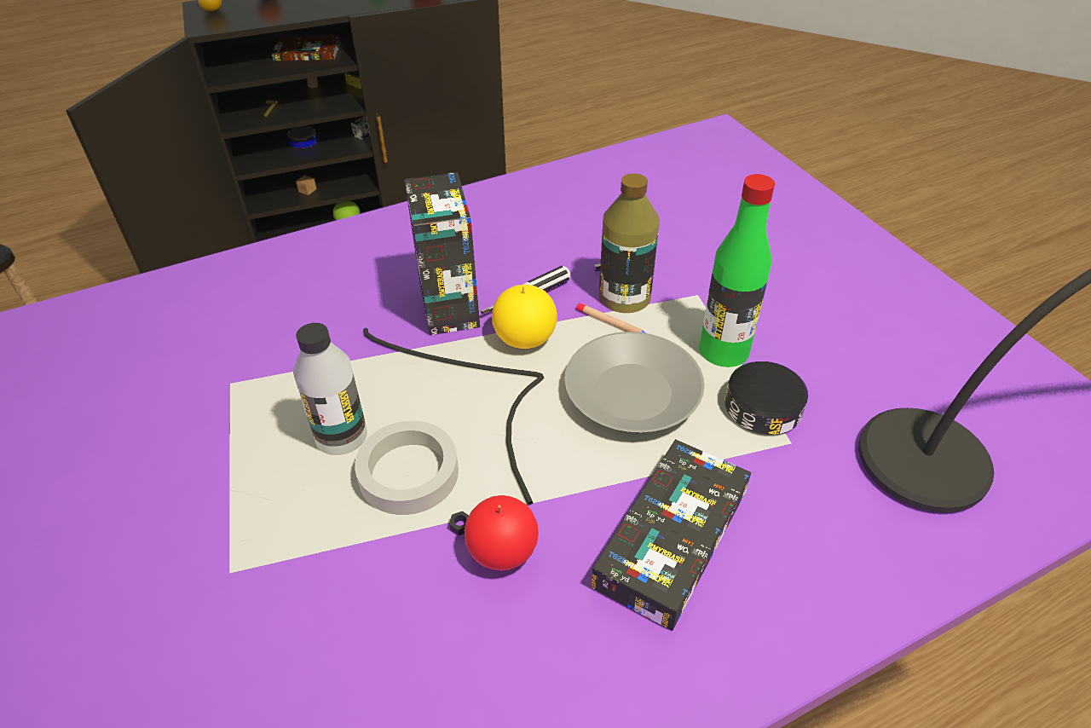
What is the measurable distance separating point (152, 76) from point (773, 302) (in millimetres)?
1701

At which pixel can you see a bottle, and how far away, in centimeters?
[739,279], 85.1 centimeters

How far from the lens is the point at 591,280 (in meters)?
1.057

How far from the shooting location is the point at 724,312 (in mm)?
888

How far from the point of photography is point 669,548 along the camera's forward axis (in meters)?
0.731

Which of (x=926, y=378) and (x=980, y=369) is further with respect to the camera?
(x=926, y=378)

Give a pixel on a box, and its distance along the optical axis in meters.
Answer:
(671, 534), 0.742 meters

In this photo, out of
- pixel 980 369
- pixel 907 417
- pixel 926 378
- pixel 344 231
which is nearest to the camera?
pixel 980 369

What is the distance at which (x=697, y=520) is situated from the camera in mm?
752

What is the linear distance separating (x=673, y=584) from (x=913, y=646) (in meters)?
0.222

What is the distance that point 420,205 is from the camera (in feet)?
2.939

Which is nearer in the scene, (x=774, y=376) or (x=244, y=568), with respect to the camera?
(x=244, y=568)

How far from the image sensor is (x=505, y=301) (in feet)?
3.043

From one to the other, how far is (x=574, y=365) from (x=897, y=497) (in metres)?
0.362

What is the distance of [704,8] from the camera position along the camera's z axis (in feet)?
12.670

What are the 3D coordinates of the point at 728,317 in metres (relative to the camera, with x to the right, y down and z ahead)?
(0.202, -0.051, 0.890)

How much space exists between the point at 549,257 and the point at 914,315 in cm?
47.0

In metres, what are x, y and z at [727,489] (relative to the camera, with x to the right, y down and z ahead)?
(0.175, 0.121, 0.776)

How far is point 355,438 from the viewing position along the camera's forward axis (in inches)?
33.44
